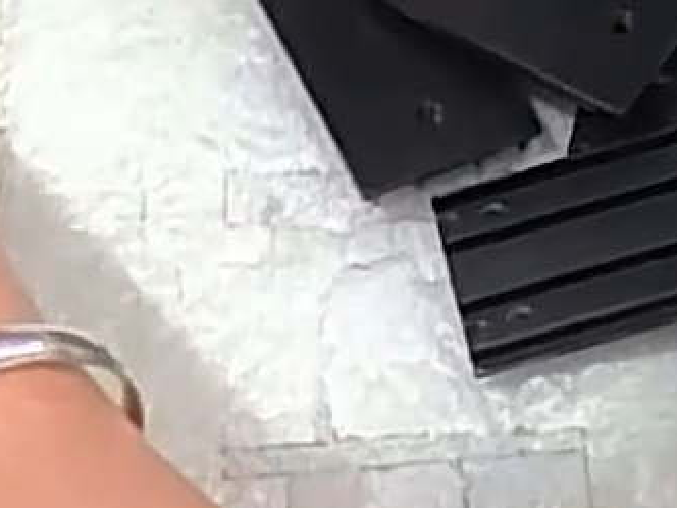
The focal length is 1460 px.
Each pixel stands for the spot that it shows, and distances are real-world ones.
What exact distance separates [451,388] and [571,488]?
0.026m

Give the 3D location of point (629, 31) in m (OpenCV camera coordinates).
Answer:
(0.052, -0.040, 0.259)

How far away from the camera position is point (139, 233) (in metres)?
0.262

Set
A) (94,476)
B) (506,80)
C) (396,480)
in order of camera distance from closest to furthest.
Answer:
(94,476) → (396,480) → (506,80)

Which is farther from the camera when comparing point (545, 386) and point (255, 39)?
point (255, 39)

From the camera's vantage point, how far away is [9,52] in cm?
28.5

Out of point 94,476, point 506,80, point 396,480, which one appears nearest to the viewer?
point 94,476

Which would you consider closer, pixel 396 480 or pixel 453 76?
pixel 396 480

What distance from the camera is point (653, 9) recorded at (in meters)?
0.262

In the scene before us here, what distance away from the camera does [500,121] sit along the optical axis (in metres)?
0.264

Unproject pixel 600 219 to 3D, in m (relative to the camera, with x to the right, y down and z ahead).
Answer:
(0.045, -0.006, 0.246)

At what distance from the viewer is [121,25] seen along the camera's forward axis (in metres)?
0.282

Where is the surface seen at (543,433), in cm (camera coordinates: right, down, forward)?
(3.5, 3.0, 24.6)

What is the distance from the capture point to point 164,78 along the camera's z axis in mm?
275

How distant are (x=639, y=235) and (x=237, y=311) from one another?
0.230 ft

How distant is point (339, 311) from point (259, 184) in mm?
29

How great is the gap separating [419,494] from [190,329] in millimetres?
49

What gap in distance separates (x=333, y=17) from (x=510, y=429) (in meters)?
0.085

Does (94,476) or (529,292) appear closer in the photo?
(94,476)

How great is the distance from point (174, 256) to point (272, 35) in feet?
0.154

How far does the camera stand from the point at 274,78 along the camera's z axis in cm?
27.3

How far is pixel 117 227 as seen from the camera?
263 mm

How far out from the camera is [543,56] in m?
0.265
